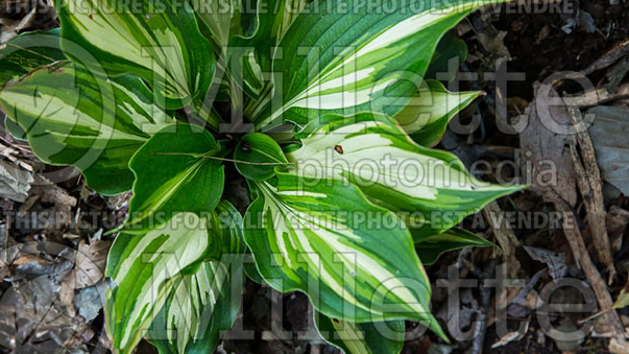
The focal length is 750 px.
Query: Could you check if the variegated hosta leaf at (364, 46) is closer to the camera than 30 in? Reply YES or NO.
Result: YES
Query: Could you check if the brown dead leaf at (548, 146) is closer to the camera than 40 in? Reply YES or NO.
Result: YES
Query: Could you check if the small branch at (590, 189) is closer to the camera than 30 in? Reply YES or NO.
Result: YES
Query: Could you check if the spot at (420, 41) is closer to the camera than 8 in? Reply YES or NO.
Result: NO
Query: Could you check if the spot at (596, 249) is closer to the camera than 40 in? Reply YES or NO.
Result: YES
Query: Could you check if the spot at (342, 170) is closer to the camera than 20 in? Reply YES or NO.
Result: YES
